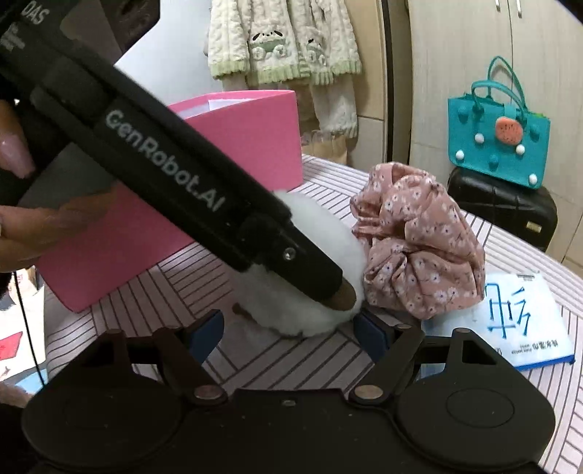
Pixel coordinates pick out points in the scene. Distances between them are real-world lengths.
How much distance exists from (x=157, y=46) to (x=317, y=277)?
1.461 m

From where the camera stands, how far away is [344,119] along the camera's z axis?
103.2 centimetres

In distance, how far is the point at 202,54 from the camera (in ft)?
3.561

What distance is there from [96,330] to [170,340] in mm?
135

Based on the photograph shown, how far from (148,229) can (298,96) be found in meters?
1.192

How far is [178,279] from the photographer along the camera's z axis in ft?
0.664

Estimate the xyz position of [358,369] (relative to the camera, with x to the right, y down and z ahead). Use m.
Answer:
(0.038, 0.063, 0.133)

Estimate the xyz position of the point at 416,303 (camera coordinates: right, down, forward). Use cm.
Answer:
(6.6, 2.6, 12.7)

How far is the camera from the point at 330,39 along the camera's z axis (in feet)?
2.486

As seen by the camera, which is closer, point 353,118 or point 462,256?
point 462,256

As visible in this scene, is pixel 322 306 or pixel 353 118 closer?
pixel 322 306

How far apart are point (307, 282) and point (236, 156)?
0.549ft

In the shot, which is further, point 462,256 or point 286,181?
point 286,181

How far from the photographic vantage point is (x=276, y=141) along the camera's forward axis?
25.0 cm

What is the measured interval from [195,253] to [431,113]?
2.855 ft

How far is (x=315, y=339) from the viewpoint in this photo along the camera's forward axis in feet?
0.499

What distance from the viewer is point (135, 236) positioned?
0.193 metres

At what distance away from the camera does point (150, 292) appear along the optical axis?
0.633 ft

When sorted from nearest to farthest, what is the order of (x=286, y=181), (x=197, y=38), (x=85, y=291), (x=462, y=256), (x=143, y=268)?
(x=462, y=256) → (x=85, y=291) → (x=143, y=268) → (x=286, y=181) → (x=197, y=38)

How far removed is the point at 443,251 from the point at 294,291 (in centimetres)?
7.8

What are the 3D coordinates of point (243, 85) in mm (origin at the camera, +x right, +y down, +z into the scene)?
(-148, -561, 779)

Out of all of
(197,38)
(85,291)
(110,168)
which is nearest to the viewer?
(110,168)

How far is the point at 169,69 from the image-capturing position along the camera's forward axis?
3.386 feet
